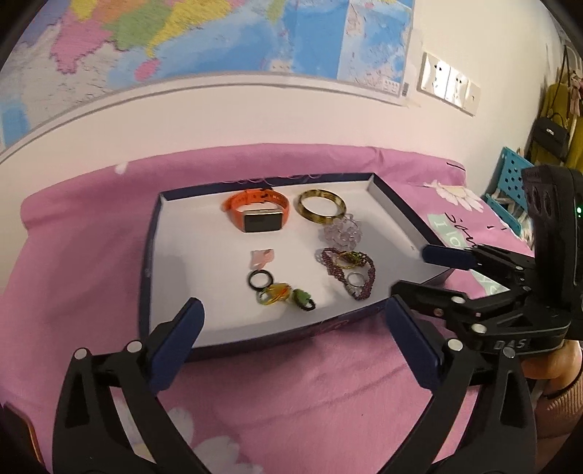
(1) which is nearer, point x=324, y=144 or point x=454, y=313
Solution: point x=454, y=313
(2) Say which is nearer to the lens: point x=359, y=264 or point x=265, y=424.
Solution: point x=265, y=424
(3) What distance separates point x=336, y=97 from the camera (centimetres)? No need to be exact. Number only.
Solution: 30
